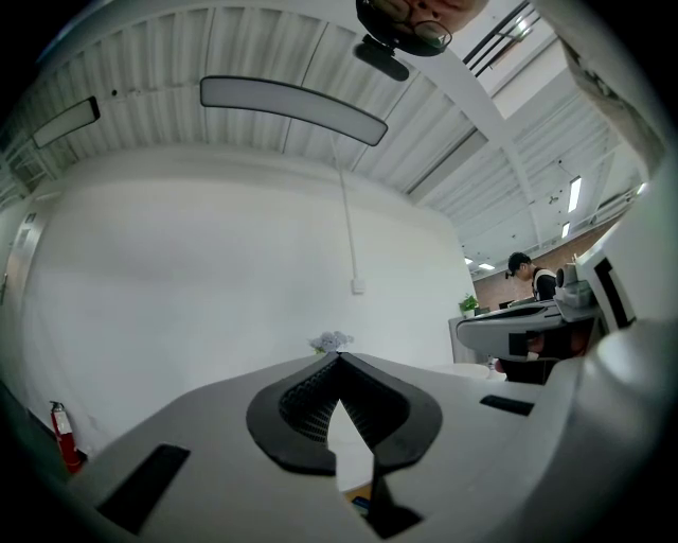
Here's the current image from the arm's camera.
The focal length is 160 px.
1. I'm checking: the spot at pixel x=376, y=143 further than 0.4 m from the camera?
Yes.
2. I'm checking: the spot at pixel x=372, y=269 further than 0.66 m from the camera?
Yes.
3. I'm checking: the spot at pixel x=480, y=209 further than 4 m from the camera?
No.
